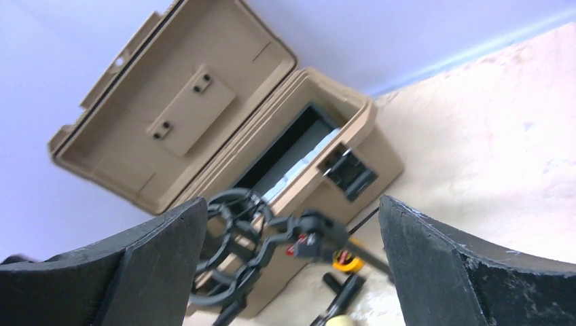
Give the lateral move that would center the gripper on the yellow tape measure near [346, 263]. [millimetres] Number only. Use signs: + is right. 88
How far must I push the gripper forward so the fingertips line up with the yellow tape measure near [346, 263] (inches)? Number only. 5.1
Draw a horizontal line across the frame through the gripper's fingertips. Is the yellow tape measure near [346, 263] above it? no
